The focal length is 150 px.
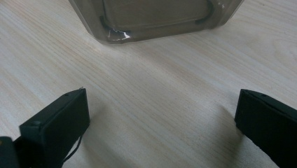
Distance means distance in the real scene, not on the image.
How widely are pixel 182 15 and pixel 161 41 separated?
0.121ft

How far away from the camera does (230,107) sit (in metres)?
0.101

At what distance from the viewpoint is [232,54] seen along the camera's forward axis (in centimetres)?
12.1

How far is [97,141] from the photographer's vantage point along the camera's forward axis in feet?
0.300

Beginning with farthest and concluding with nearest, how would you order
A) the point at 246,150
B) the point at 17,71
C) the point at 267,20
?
the point at 267,20, the point at 17,71, the point at 246,150

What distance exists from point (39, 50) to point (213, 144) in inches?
5.78

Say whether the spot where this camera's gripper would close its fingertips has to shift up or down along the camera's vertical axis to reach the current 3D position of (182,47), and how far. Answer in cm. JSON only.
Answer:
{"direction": "up", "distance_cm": 3.6}

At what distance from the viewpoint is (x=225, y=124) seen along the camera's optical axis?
0.096m

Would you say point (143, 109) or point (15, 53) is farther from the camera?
point (15, 53)

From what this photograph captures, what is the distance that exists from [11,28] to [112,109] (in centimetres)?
12.3

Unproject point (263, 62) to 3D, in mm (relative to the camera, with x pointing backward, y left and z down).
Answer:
(-118, -90, -17)

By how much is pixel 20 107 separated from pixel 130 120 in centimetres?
7.5

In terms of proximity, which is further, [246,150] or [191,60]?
[191,60]

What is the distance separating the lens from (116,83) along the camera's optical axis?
0.359ft

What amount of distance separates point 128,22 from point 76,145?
0.107 meters

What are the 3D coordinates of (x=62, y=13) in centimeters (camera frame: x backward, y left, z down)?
(-14.4, 8.1, -6.8)

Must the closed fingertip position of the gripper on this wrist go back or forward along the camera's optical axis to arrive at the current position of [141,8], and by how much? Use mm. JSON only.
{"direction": "forward", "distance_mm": 32}

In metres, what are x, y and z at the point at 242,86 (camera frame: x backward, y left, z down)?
(-0.108, -0.067, 0.002)

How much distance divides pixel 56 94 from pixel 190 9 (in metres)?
0.134

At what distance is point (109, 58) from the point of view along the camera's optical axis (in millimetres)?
119

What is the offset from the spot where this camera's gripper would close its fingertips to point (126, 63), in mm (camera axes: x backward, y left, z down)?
(-5, 26, -22)

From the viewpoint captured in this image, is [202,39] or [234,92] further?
[202,39]

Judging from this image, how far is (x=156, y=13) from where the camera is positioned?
0.141 metres

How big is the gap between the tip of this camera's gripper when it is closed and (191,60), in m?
0.035

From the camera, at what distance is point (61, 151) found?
6.0 cm

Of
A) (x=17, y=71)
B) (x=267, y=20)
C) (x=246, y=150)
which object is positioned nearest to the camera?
(x=246, y=150)

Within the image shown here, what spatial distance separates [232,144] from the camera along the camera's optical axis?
0.091m
